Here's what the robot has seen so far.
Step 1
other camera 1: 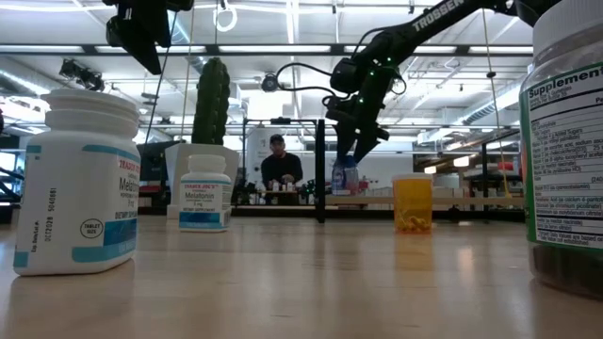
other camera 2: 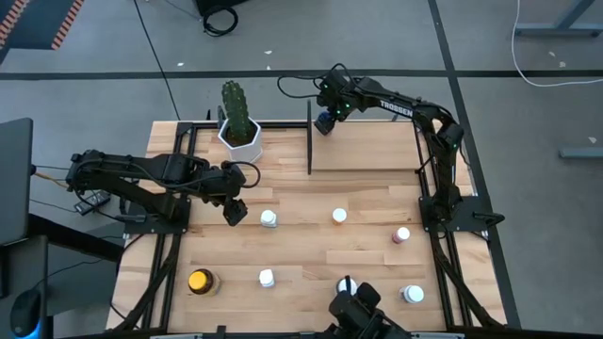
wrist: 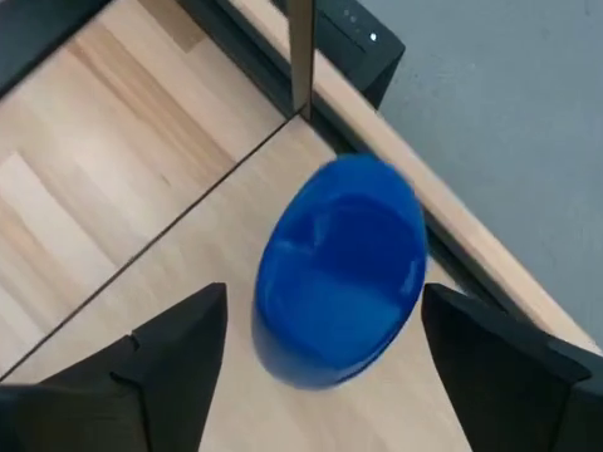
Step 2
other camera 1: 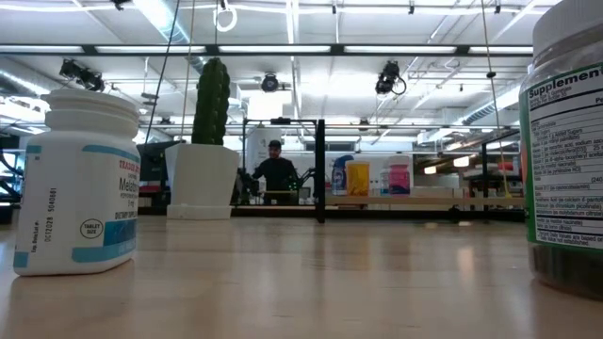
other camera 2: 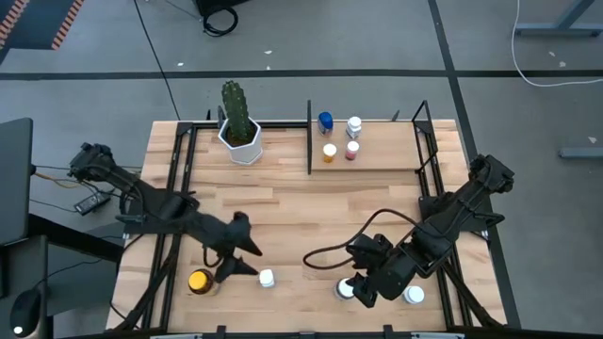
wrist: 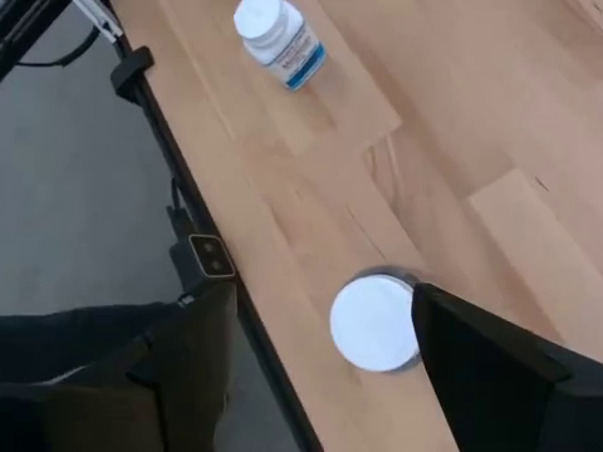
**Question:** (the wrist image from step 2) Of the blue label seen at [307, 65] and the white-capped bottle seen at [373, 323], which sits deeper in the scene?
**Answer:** The blue label.

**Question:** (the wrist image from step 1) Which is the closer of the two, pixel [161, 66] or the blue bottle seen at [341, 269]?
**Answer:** The blue bottle seen at [341, 269].

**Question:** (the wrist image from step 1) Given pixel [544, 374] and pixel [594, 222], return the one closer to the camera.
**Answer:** Pixel [544, 374].

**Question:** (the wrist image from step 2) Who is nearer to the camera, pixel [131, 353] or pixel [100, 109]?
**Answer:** Pixel [131, 353].

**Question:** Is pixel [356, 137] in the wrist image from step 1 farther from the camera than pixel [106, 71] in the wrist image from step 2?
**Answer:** No.

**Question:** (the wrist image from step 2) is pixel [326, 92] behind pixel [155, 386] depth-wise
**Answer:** Yes.

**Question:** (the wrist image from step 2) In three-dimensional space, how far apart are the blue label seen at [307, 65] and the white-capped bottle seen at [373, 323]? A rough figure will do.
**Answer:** 24cm.

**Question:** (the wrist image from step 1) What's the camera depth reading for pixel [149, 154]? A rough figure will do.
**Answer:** 24cm.

